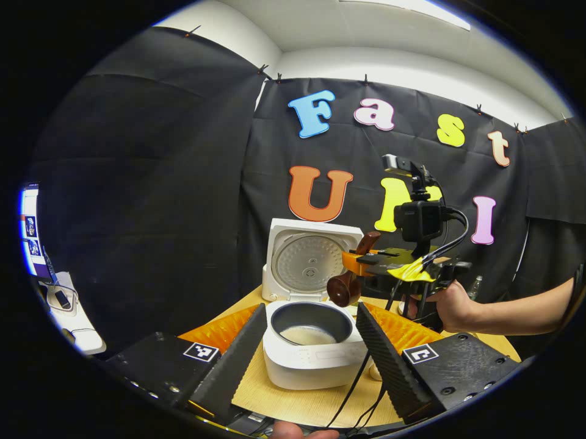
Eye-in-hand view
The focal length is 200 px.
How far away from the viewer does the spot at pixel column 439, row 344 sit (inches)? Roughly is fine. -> around 2 in
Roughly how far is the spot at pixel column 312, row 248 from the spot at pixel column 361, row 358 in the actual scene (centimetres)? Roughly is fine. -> around 29 cm
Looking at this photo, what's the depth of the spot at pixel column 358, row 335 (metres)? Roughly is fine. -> around 0.34 m
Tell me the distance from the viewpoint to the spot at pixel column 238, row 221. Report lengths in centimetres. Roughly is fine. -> around 100 cm
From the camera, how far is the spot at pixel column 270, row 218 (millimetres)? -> around 967 mm
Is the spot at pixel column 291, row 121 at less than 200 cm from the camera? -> yes
